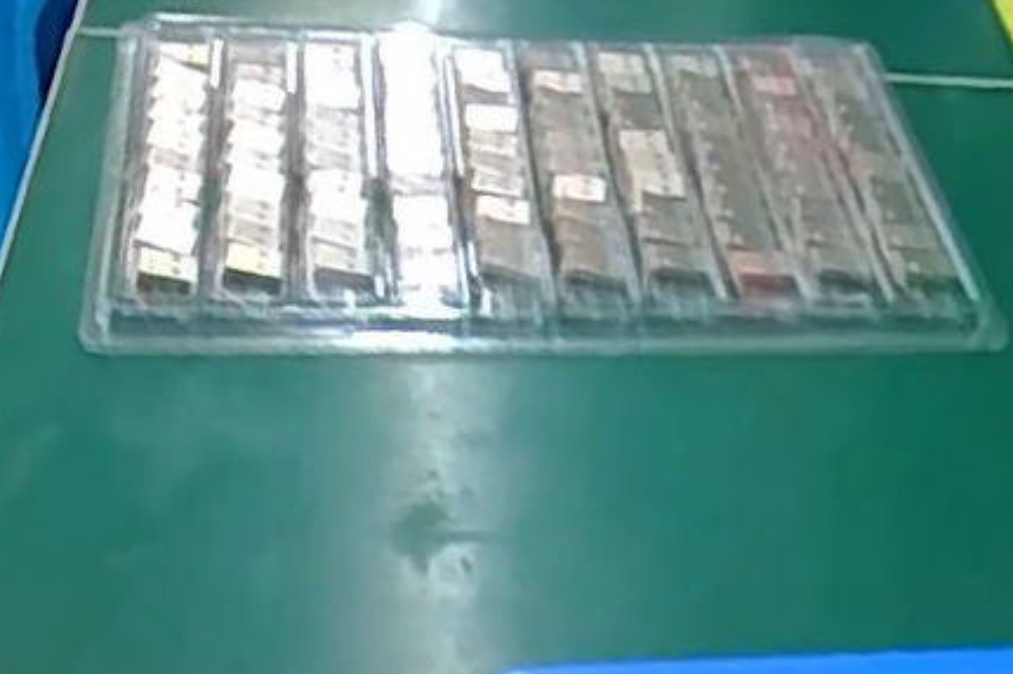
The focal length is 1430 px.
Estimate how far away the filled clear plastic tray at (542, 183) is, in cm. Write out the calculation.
Opposite edges: (97, 195), (940, 195)
Physical size ≈ 29.7 cm
Size in pixels = 940 - 97 = 843 px
Depth = focal length · physical size / size in pixels = 1430 · 29.7 / 843 = 50.4 cm
